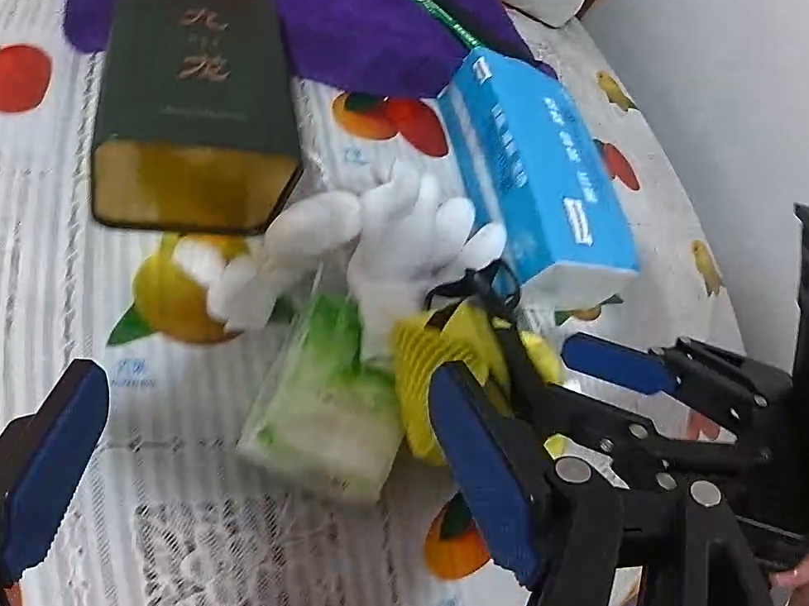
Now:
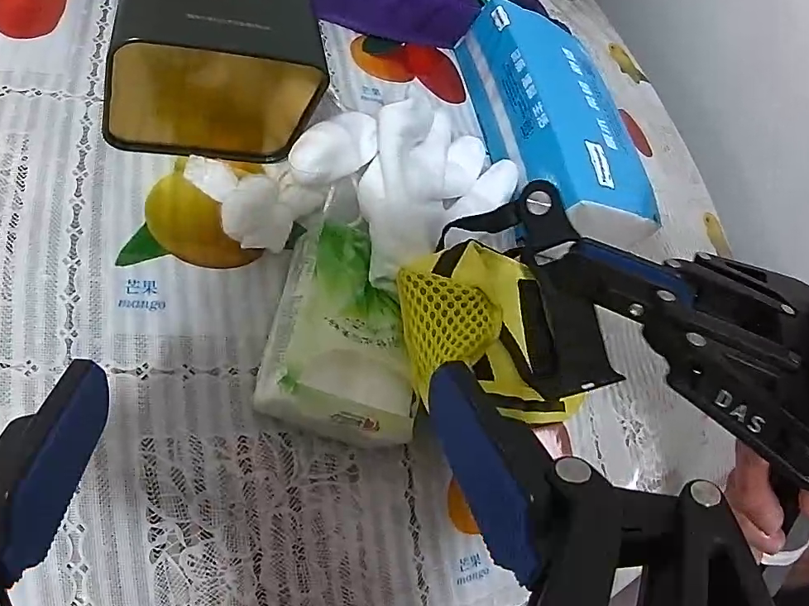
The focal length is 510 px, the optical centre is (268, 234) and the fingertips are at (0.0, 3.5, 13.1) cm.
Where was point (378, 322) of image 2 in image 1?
[363, 388]
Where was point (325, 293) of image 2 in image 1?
[312, 362]
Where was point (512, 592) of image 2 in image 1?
out of view
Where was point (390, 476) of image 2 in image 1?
[368, 533]
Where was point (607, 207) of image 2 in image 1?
[584, 265]
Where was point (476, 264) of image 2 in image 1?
[465, 322]
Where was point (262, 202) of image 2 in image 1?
[245, 287]
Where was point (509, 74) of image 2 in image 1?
[489, 130]
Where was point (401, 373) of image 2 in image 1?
[378, 435]
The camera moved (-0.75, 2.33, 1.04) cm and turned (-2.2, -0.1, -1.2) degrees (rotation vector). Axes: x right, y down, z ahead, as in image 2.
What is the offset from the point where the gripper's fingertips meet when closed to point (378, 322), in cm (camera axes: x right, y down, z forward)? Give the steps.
Same point in image 1: (363, 388)
Lens distortion: too large to triangulate
Depth by eye ≈ 17.3 cm
Right of the camera = (x − centre x) × depth ÷ focal length = (378 − 268) × 17.3 ÷ 510 = 3.7 cm
Down from the camera = (y − centre y) × depth ÷ focal length = (322 − 234) × 17.3 ÷ 510 = 3.0 cm
Offset = (right, down, depth) − fingertips = (3.7, 3.0, 17.3) − (0.0, 3.5, 13.1) = (3.7, -0.5, 4.2) cm
Between the fingers? no
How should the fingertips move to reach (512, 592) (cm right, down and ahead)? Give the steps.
Same point in image 1: out of view, so can't triangulate
Depth by eye ≈ 16.1 cm
Right of the camera ≈ 10.5 cm
Down from the camera ≈ 15.5 cm
Offset = (right, down, depth) − fingertips = (10.5, 15.5, 16.1) − (0.0, 3.5, 13.1) = (10.5, 12.0, 3.0) cm
Between the fingers? no
